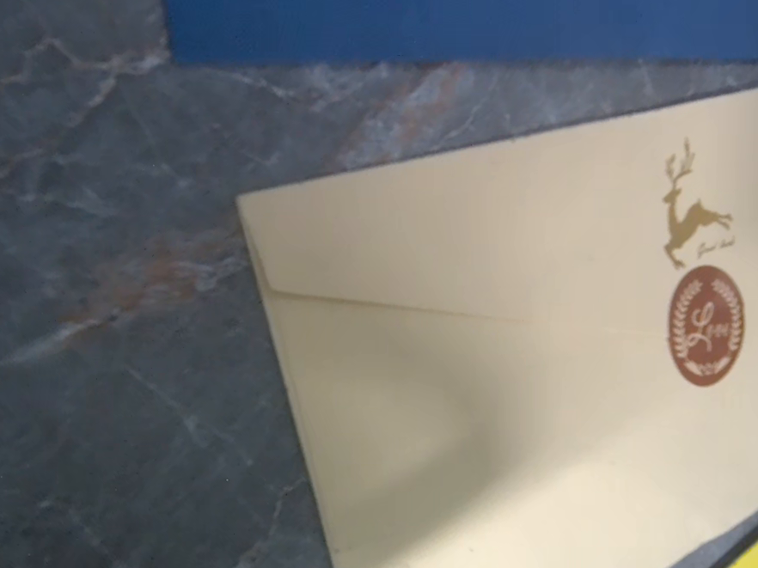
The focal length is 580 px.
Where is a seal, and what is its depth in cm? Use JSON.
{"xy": [705, 307], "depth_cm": 15.5}
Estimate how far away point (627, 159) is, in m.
0.14
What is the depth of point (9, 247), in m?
0.09
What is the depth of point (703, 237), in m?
0.15
